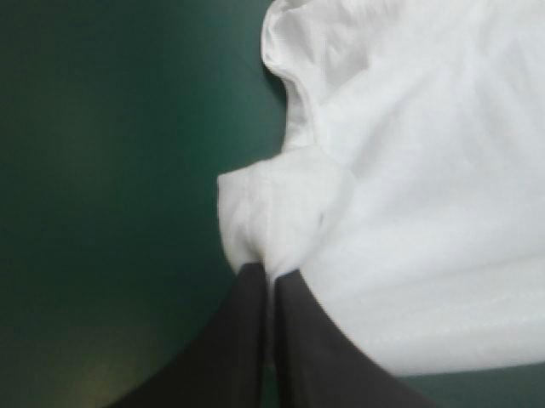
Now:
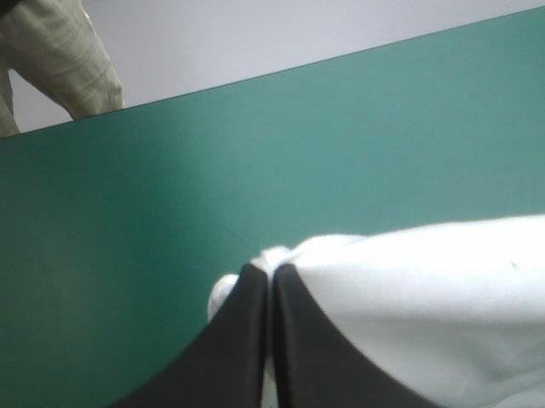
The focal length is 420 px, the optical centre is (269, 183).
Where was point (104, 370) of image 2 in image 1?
[41, 232]
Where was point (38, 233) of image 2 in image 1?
out of view
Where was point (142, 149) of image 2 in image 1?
out of view
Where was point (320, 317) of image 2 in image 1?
on the gripper
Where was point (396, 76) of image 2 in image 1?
out of view
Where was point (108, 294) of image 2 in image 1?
[52, 130]
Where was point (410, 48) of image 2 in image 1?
out of view
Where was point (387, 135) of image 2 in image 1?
out of view
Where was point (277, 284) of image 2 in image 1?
on the gripper
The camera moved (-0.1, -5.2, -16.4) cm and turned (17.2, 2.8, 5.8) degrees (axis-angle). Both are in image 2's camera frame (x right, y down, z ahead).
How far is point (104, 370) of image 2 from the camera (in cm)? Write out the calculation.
Match in image 1: (41, 232)
Lens distortion: small
With the camera's turn undone = (41, 232) rotated by (-17.2, -2.8, -5.8) degrees = (3, 400)
Parallax in x = 3 - 104 = -101 px
Pixels from centre = 3 - 269 = -266 px
Depth = (focal length * move right - pixels from centre * move ahead) / parallax = (420 * (-0.1) - (-266) * (-16.4)) / (-101) = (-42 - 4362.4) / (-101) = -4404.4 / (-101) = 43.6 cm
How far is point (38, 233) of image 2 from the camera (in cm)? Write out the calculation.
Match in image 1: out of view, so can't triangulate
Depth: about 53.3 cm
